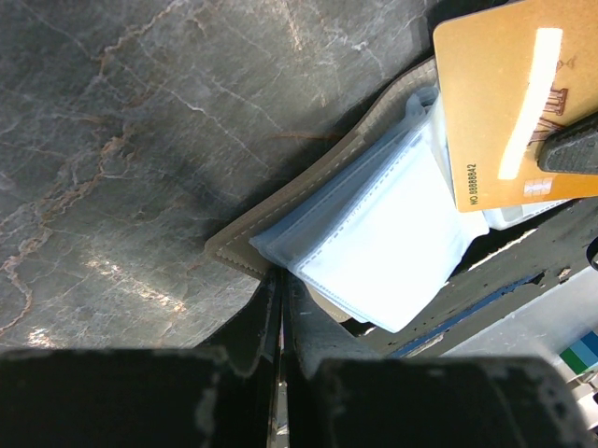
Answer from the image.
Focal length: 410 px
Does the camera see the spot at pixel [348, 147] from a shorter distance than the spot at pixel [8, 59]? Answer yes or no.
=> No
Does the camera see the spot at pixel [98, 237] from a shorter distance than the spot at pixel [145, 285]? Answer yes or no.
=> Yes
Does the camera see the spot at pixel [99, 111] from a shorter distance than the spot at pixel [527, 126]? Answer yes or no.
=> Yes
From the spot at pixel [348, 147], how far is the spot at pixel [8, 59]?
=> 79 millimetres
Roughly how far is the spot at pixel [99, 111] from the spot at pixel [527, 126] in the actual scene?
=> 115 millimetres
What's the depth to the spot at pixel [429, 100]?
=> 114 millimetres
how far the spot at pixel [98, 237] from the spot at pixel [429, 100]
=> 98 millimetres
